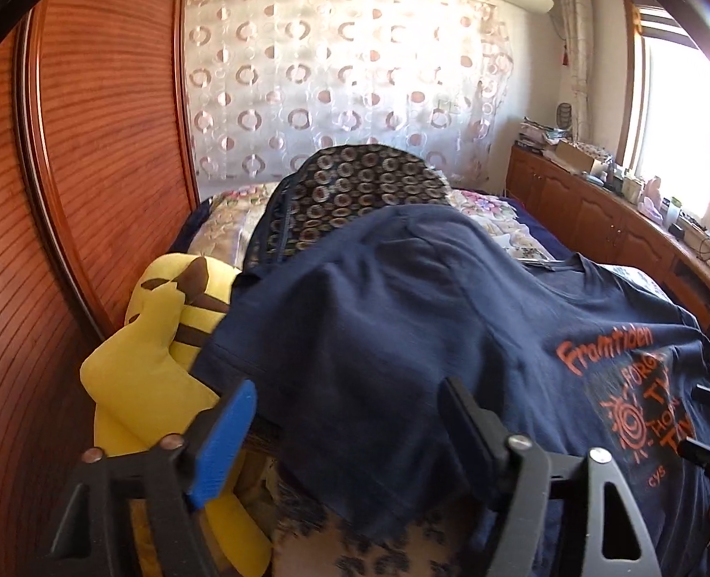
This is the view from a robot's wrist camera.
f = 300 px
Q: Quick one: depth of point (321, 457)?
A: 0.113m.
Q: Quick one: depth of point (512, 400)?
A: 0.142m.
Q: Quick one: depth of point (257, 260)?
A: 0.228m.
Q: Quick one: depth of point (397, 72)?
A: 1.644m.
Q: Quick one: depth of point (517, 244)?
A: 1.028m.
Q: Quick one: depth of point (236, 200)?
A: 1.157m.
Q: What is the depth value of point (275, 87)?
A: 1.622m.
